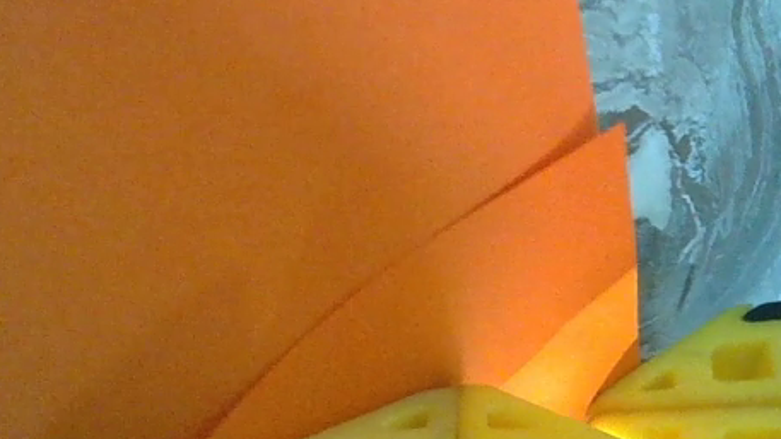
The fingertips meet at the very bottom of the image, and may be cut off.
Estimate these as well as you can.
To line the gripper up with the orange sheet at (193,103), it needs to move 2 centimetres left.
From the look of it, the orange sheet at (193,103) is 6 centimetres from the camera.
